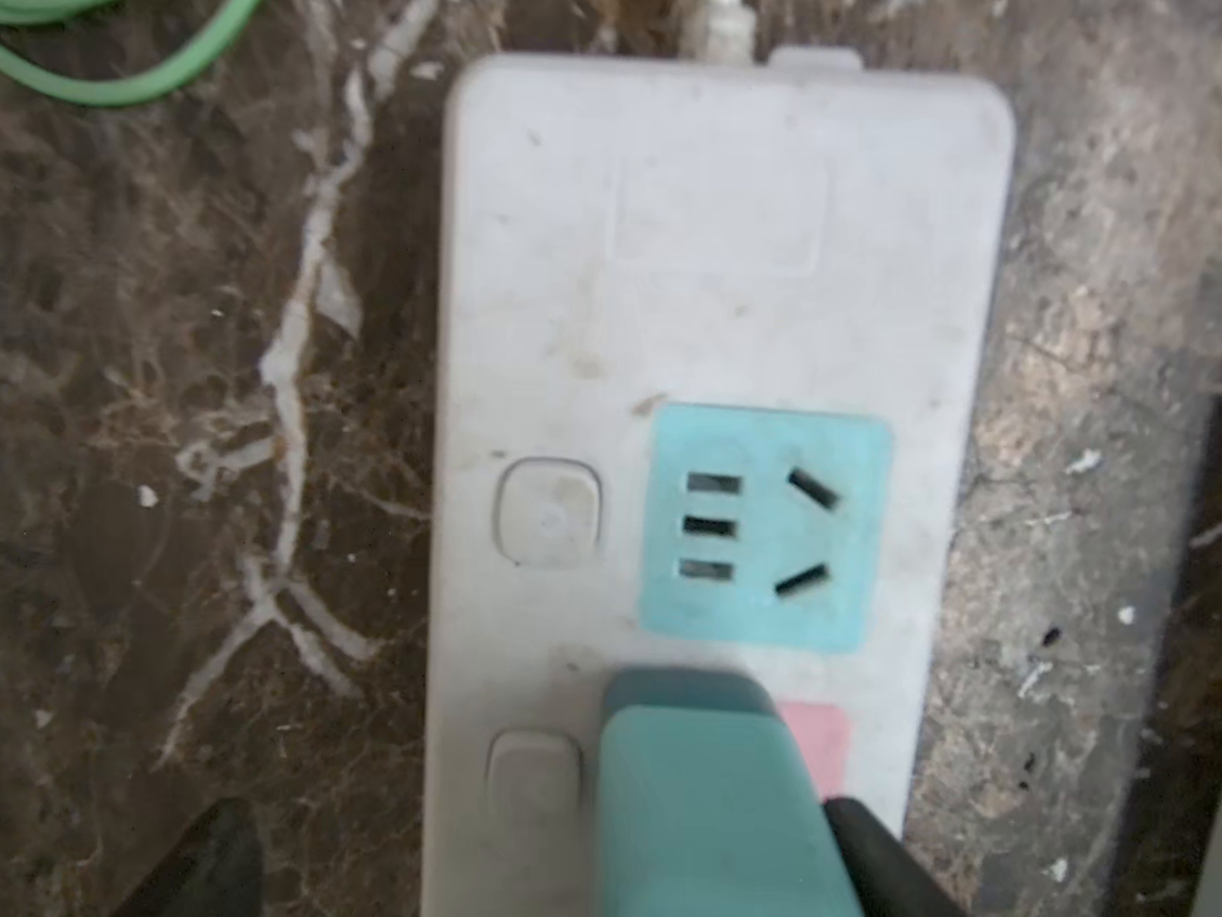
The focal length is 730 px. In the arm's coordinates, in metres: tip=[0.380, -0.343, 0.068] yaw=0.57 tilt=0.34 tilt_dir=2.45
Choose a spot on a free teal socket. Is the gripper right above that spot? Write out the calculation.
Free teal socket: pixel (761, 533)
Spot straight below the gripper: (545, 745)
Offset right in the image ≈ 0.032 m
Offset up in the image ≈ 0.034 m
Image right, in the arm's axes = (cos(yaw), sin(yaw)) = (cos(0.57), sin(0.57)) = (0.842, 0.540)
Image up, in the arm's axes = (-sin(yaw), cos(yaw)) = (-0.540, 0.842)
Move = offset right × image right + offset up × image up = 0.032 × (0.842, 0.540) + 0.034 × (-0.540, 0.842) = (0.009, 0.046) m
New position = tip + move = (0.380, -0.343) + (0.009, 0.046) = (0.389, -0.297) m
Distance to move = √(0.009² + 0.046²) = 0.047 m
Lined up (within 0.02 m)? 0.047 ≥ 0.02, so no
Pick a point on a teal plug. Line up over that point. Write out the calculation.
Teal plug: pixel (723, 854)
Spot straight below the gripper: (545, 745)
Offset right in the image ≈ 0.022 m
Offset up in the image ≈ 0.011 m (measured in the arm's xy plane; from this camera angle, the point appears below the landing spot)
Image right, in the arm's axes = (cos(yaw), sin(yaw)) = (cos(0.57), sin(0.57)) = (0.842, 0.540)
Image up, in the arm's axes = (-sin(yaw), cos(yaw)) = (-0.540, 0.842)
Move = offset right × image right + offset up × image up = 0.022 × (0.842, 0.540) + 0.011 × (-0.540, 0.842) = (0.013, 0.021) m
New position = tip + move = (0.380, -0.343) + (0.013, 0.021) = (0.393, -0.322) m
Distance to move = √(0.013² + 0.021²) = 0.025 m
Lined up before moving (within 0.02 m)? 0.025 ≥ 0.02, so no
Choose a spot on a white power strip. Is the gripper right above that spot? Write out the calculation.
White power strip: pixel (710, 246)
Spot straight below the gripper: (545, 745)
Offset right in the image ≈ 0.024 m
Offset up in the image ≈ 0.073 m
Image right, in the arm's axes = (cos(yaw), sin(yaw)) = (cos(0.57), sin(0.57)) = (0.842, 0.540)
Image up, in the arm's axes = (-sin(yaw), cos(yaw)) = (-0.540, 0.842)
Move = offset right × image right + offset up × image up = 0.024 × (0.842, 0.540) + 0.073 × (-0.540, 0.842) = (-0.019, 0.074) m
New position = tip + move = (0.380, -0.343) + (-0.019, 0.074) = (0.361, -0.269) m
Distance to move = √((-0.019)² + 0.074²) = 0.076 m
Lined up (within 0.02 m)? 0.076 ≥ 0.02, so no
